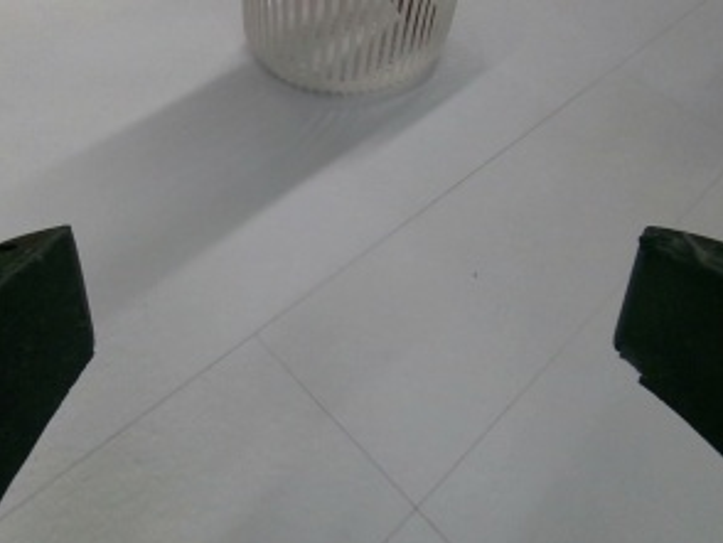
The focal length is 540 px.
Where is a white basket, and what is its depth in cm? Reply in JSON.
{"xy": [343, 45], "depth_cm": 27.5}
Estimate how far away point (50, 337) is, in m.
0.08
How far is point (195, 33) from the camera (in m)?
0.33
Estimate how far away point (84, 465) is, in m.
0.19
